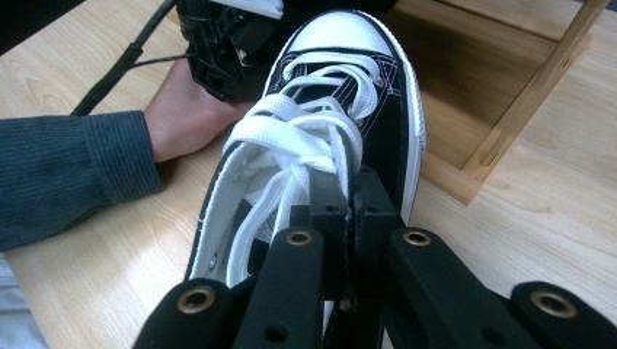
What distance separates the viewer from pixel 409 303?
68mm

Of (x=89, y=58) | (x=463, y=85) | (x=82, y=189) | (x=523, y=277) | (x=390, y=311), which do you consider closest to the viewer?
(x=390, y=311)

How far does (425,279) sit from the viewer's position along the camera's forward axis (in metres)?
0.060

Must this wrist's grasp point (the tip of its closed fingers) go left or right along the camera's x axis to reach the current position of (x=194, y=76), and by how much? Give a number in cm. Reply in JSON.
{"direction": "left", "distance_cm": 10.0}

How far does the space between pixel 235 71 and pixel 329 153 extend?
166mm

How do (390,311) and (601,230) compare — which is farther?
(601,230)

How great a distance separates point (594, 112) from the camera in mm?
281

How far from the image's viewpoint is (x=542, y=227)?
243 mm

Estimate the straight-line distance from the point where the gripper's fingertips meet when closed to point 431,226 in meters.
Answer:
0.175

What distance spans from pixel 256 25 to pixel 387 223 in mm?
205

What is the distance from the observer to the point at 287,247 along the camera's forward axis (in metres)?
0.071

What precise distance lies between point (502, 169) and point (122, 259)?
349 mm

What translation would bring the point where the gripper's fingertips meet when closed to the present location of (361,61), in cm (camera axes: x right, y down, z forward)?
(1.6, -6.1, 3.3)

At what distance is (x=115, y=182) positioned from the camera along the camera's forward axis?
10.64 inches

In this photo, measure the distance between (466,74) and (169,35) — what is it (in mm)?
383

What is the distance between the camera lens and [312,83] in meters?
0.152

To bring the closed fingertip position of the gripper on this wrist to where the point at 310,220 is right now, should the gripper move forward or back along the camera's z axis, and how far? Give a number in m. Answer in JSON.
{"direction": "back", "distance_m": 0.031}

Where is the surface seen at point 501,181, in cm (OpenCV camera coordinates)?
(16.4, 0.5, 26.5)

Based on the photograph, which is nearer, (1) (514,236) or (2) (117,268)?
(1) (514,236)

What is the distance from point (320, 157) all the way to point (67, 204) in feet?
0.836

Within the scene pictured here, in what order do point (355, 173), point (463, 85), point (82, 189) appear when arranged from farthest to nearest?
1. point (463, 85)
2. point (82, 189)
3. point (355, 173)

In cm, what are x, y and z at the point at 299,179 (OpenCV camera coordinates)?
(-0.3, 0.2, 10.9)

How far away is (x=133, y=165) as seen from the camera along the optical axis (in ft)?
0.884

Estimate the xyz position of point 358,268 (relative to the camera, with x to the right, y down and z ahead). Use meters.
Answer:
(0.014, 0.025, 0.084)

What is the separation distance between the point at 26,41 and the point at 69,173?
0.398 meters

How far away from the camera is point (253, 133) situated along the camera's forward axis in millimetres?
107

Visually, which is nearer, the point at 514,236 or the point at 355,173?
the point at 355,173
